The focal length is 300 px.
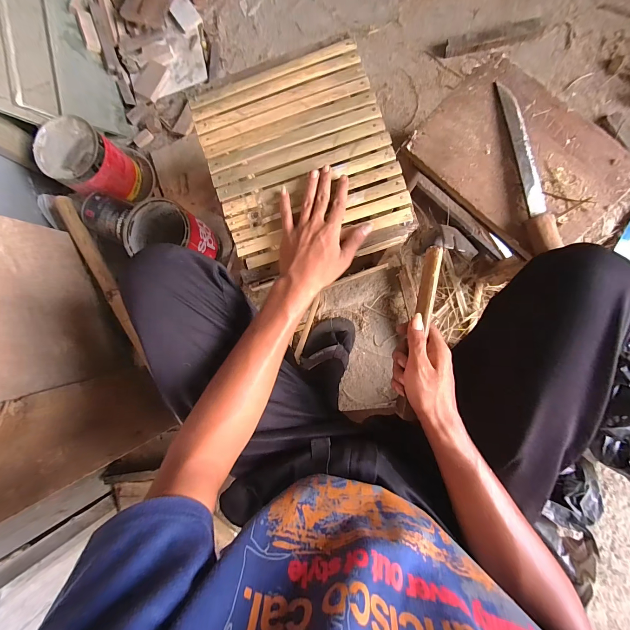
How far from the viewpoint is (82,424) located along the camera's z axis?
59.7 cm

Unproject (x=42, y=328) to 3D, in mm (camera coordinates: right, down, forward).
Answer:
(-572, 28, 628)

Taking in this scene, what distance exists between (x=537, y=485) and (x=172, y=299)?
49.8 cm

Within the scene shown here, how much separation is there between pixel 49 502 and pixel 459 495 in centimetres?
84.7

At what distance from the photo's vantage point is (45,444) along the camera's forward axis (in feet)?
1.74

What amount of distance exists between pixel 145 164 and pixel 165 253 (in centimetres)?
65.8

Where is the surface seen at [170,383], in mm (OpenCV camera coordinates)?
(-179, 85, 371)

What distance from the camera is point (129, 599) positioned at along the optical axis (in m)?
0.19

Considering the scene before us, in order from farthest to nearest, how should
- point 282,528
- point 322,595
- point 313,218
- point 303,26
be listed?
point 303,26, point 313,218, point 282,528, point 322,595

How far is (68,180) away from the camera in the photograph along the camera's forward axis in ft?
2.30

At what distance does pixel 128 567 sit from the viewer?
21.1 centimetres

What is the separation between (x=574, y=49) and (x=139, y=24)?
111.8 cm

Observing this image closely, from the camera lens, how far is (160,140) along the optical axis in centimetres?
83.0

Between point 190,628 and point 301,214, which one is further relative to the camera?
point 301,214

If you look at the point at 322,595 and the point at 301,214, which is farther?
the point at 301,214

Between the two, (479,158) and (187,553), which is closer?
(187,553)

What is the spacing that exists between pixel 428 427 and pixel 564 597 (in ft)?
0.66

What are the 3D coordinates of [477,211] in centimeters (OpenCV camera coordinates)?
(27.1, -17.3, 49.9)

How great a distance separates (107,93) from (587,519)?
154.8cm

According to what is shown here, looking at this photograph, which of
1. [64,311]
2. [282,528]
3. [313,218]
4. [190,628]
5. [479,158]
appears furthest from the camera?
[64,311]

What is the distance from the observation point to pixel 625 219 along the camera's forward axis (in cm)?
67.4

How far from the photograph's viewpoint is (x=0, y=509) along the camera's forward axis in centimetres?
45.0

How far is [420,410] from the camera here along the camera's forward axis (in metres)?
0.35
